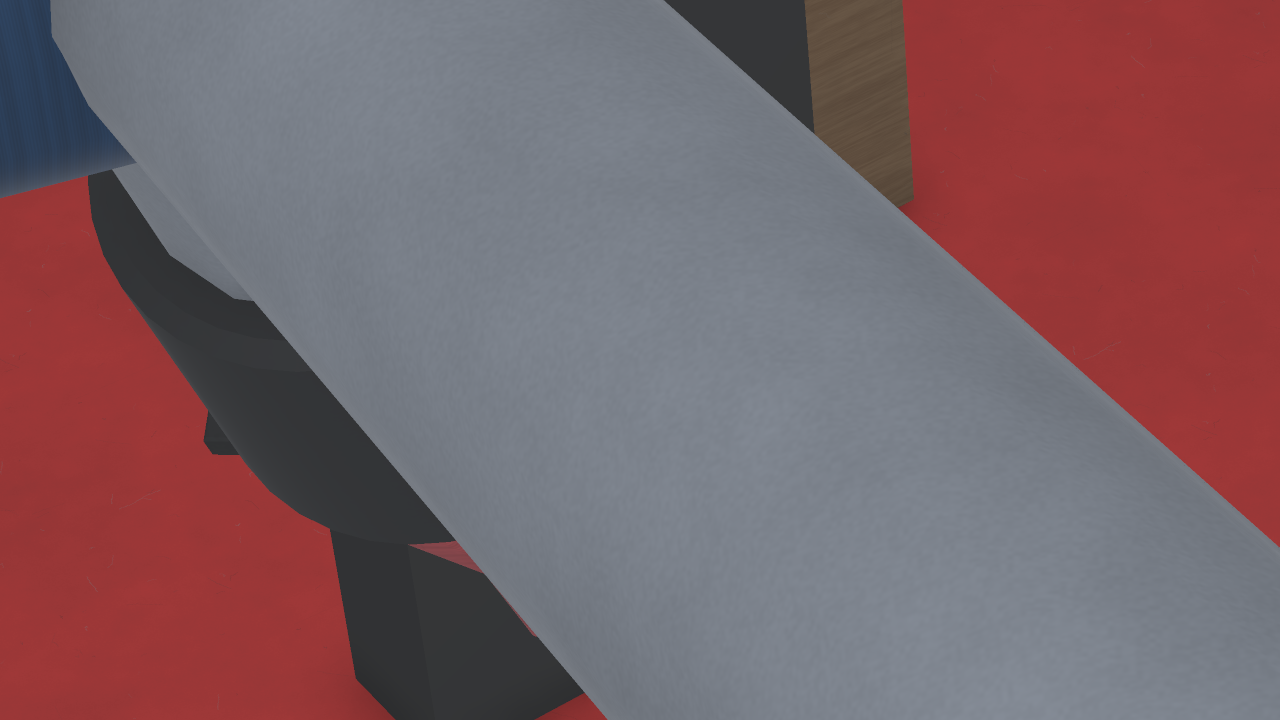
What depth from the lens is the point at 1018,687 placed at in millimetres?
355

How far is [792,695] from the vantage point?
1.220ft

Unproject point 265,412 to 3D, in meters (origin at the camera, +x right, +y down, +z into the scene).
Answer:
(-0.051, 0.007, 0.607)

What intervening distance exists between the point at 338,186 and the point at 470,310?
3.0 cm

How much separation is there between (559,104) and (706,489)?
0.193ft

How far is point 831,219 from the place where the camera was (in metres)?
0.413

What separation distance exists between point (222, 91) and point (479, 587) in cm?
160.0

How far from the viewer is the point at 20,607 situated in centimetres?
222.8

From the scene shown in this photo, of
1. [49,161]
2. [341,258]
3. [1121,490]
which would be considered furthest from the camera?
[49,161]

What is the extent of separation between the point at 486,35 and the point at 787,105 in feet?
5.175

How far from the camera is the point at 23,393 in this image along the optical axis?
7.732 ft

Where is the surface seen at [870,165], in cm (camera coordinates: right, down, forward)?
(12.2, -10.3, 237.9)

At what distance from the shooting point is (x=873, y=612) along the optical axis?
0.368m

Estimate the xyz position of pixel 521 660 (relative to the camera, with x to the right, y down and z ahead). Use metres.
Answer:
(-0.056, 0.141, 2.103)

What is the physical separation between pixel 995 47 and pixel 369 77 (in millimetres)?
2089

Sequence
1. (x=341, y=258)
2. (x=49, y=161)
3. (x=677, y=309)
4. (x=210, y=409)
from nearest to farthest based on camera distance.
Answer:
1. (x=677, y=309)
2. (x=341, y=258)
3. (x=49, y=161)
4. (x=210, y=409)

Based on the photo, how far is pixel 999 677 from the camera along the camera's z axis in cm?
35.7

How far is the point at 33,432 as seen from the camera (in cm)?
233.1

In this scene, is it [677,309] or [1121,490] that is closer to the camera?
[1121,490]

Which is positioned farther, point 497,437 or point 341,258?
point 341,258

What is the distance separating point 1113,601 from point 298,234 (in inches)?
4.74

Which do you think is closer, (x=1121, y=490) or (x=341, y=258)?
(x=1121, y=490)

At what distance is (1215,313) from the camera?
232.4cm
